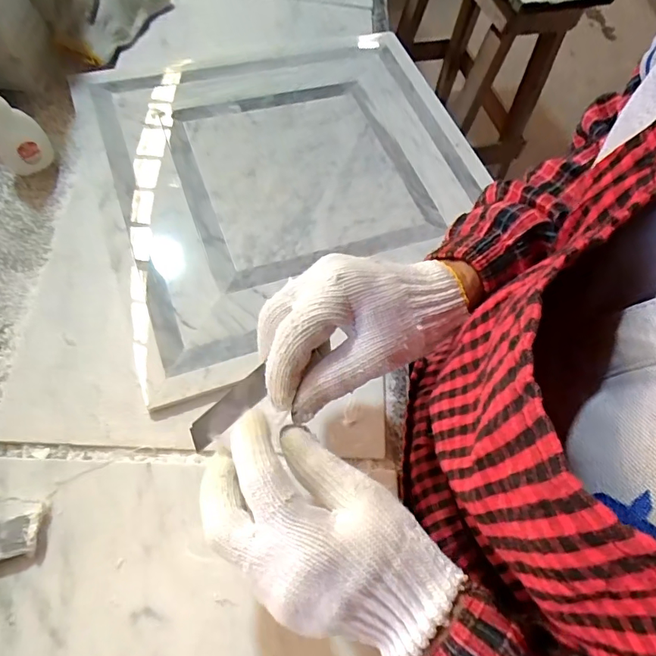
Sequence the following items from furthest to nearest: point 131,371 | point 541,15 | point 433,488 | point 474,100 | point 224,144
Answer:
point 474,100, point 541,15, point 224,144, point 131,371, point 433,488

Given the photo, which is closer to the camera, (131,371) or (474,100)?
(131,371)

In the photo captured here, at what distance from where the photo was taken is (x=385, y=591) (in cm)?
23.0

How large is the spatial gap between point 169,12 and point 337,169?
1.174 feet

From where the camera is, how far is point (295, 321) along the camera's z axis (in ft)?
0.872

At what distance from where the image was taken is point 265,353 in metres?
0.290

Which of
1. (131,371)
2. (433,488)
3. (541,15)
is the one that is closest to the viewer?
(433,488)

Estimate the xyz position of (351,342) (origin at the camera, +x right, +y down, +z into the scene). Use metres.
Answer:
(0.014, 0.008, 0.278)

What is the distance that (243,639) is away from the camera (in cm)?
31.7

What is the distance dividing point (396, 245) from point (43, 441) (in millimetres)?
344

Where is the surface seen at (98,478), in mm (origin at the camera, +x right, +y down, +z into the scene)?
(-171, 112, 357)

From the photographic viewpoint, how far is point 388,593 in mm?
230

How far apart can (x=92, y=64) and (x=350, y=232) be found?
0.401m

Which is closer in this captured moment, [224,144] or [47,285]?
[47,285]

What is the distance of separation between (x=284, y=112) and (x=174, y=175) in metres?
0.145

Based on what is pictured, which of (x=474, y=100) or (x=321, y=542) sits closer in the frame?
(x=321, y=542)

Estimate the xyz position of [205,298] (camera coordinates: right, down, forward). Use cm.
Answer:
(-10.7, -2.6, 41.9)

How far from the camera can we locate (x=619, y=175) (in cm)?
20.0

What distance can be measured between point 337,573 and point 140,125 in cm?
49.3

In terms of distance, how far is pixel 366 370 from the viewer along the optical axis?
0.275 meters

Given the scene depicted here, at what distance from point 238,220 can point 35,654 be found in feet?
1.190

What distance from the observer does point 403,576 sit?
0.765ft

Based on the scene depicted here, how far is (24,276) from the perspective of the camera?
0.438 metres
